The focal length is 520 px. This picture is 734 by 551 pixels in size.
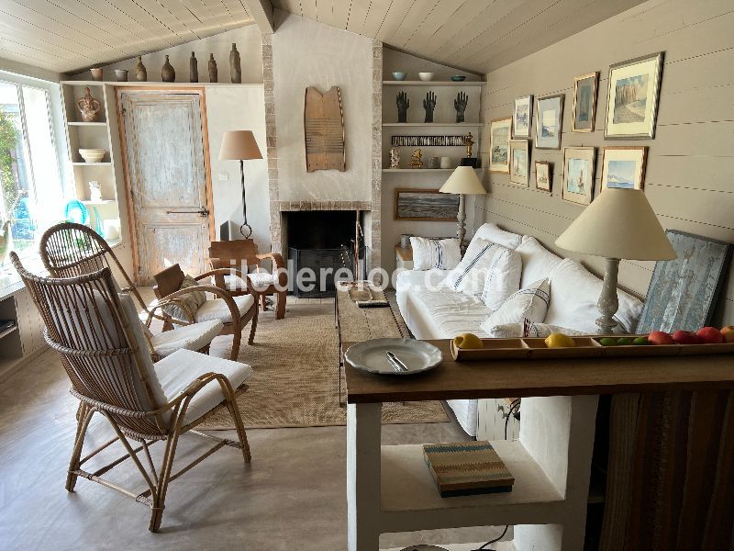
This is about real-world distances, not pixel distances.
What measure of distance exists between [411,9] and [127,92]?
334 cm

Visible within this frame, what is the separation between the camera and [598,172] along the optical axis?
3146mm

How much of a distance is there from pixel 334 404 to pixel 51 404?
180 cm

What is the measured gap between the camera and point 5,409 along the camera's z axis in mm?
3236

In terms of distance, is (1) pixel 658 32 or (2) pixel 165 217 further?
(2) pixel 165 217

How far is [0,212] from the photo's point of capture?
4.39m

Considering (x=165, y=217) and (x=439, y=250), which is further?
(x=165, y=217)

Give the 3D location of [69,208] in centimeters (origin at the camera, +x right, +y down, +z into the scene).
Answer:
(-295, -66, 517)

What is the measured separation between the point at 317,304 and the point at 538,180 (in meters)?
2.54

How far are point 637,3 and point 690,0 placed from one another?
1.28ft

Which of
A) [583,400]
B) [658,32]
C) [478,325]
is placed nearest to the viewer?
[583,400]

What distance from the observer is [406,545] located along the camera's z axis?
2.21 m

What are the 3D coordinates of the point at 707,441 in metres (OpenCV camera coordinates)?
(0.91, 0.44, 1.40)

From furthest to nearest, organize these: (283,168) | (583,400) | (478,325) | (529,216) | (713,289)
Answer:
1. (283,168)
2. (529,216)
3. (478,325)
4. (713,289)
5. (583,400)

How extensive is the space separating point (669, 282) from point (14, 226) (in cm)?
506

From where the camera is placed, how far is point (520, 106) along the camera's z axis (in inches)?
173

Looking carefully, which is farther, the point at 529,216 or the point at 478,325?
the point at 529,216

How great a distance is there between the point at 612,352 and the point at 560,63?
111 inches

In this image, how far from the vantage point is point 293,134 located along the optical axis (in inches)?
215

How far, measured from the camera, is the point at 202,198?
5867 mm

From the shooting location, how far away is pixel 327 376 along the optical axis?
370 centimetres

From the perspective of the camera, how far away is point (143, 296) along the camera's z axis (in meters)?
5.76

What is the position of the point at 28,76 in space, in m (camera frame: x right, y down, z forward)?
(-3.03, -1.78, 4.68)
